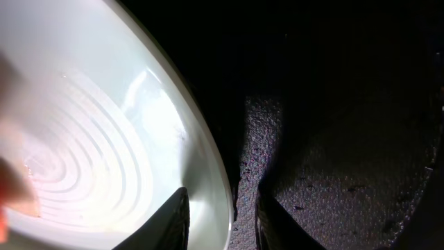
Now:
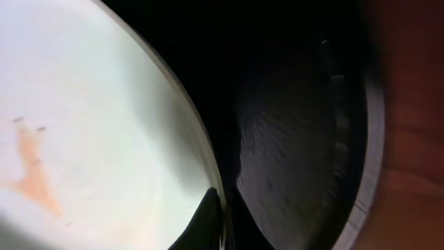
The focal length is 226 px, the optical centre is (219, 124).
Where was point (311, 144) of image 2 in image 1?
[348, 162]
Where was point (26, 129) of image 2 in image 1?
out of view
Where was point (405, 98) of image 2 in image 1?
out of view
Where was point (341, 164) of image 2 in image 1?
[409, 193]
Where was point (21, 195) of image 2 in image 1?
out of view
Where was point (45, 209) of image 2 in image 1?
out of view
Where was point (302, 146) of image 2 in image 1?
[330, 163]
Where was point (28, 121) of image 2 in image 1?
out of view
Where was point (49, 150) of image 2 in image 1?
out of view
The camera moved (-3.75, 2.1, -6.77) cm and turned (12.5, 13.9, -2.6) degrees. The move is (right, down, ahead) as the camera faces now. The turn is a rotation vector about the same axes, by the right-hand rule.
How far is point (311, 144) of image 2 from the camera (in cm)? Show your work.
In image 1: (348, 162)
Lens distortion: small
With the camera's turn undone = (348, 162) rotated by (-12.5, -13.9, 2.6) degrees = (286, 213)
Disparity in y = 213 - 144 = 69 px
Pixels from centre = 213 - 124 = 89 px
Depth = (focal length * move down - pixels from centre * move ahead) / disparity = (226 * 2.1 - 89 * (-6.77)) / 69 = (474.6 - (-602.53)) / 69 = 1077.13 / 69 = 15.6 cm
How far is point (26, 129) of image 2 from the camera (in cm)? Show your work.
In image 1: out of view, so can't triangulate
Estimated depth ≈ 11.9 cm
